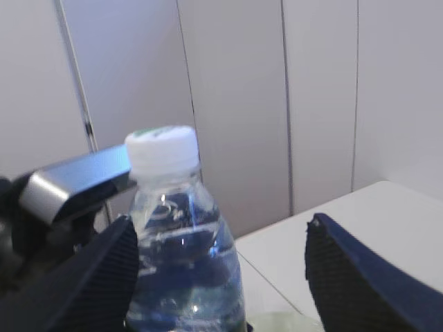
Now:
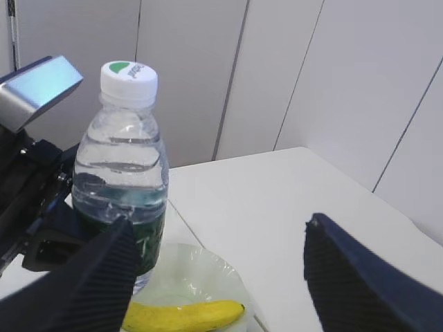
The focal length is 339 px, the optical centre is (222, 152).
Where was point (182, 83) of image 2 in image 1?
[243, 146]
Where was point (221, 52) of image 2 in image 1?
[273, 109]
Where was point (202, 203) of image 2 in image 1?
[288, 263]
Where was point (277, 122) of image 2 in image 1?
[347, 161]
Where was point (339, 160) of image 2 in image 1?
[427, 186]
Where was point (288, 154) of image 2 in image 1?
[368, 192]
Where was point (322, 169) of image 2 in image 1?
[411, 200]
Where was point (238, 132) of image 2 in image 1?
[309, 179]
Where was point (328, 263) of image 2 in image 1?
on the gripper
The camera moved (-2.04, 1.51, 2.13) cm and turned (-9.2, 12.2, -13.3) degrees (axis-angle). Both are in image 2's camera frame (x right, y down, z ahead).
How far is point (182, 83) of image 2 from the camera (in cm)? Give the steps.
Match in image 1: (243, 146)
Lens distortion: small
Without the rotation = (243, 146) rotated by (9.2, -12.2, 13.3) degrees = (178, 88)
Shift in y = 88 - 83 = 5 px, too small to triangulate
Depth by eye ~ 139.5 cm
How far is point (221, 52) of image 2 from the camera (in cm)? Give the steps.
Match in image 1: (273, 109)
Lens distortion: small
Without the rotation = (273, 109) rotated by (9.2, -12.2, 13.3) degrees = (216, 58)
Shift in y = 58 - 52 = 6 px, too small to triangulate
Depth by eye ~ 141.1 cm
